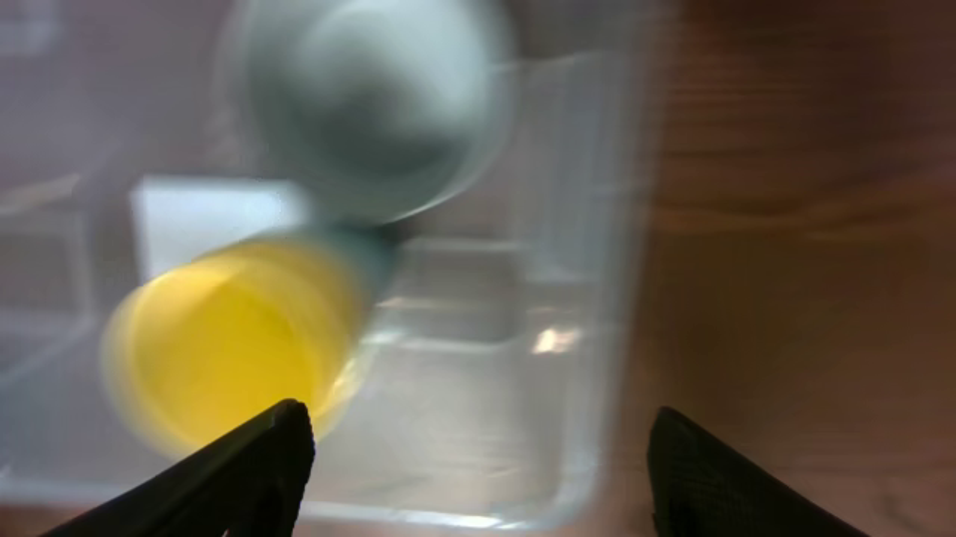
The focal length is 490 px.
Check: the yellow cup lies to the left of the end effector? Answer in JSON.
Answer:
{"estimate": true}
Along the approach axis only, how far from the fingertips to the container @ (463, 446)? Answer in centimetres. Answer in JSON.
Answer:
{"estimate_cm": 18.2}
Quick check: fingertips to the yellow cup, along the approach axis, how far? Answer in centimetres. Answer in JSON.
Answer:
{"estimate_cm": 7.8}
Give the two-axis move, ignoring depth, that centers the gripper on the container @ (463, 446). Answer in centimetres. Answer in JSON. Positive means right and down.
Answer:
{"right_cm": -0.8, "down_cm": 18.2}
